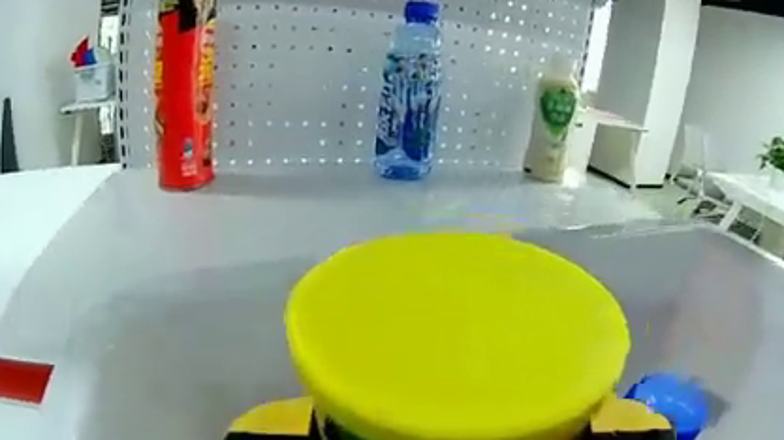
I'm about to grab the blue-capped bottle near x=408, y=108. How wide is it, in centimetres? 6.8 cm
